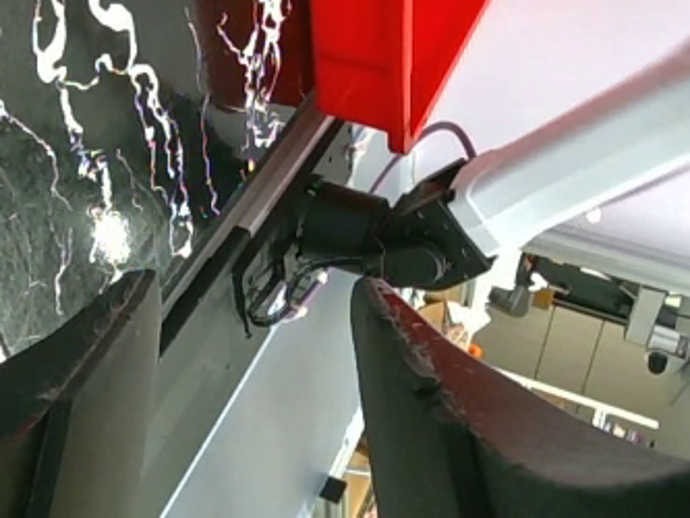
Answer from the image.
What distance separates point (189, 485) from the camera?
About 583 mm.
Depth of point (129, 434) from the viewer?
About 109 mm.
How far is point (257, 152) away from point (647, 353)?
About 807 mm.
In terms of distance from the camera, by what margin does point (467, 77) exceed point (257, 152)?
About 344 mm.
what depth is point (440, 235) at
About 560 mm.
